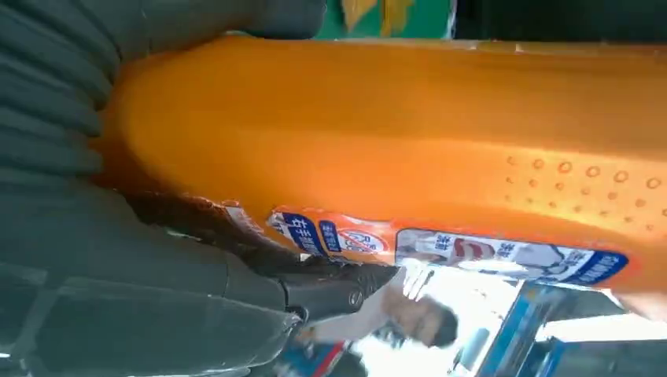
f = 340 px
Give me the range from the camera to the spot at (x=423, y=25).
80 centimeters

